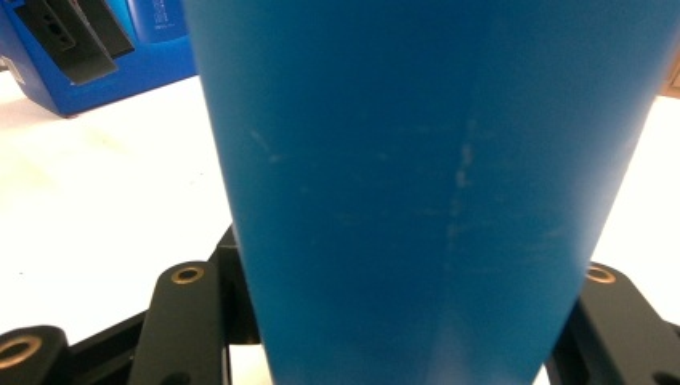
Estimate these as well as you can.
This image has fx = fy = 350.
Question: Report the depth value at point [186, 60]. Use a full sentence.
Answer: From where the picture was taken, point [186, 60] is about 403 mm away.

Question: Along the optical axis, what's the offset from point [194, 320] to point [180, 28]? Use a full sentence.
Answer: Point [180, 28] is farther from the camera than point [194, 320] by 319 mm.

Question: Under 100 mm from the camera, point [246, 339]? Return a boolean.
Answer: True

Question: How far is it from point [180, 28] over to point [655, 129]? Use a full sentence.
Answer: Point [655, 129] lies at a distance from point [180, 28] of about 468 mm.

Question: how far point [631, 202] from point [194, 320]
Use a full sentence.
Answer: Going straight from point [631, 202] to point [194, 320] covers 256 mm.

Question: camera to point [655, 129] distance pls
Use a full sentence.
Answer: Along the camera's viewing axis, point [655, 129] is 291 mm out.

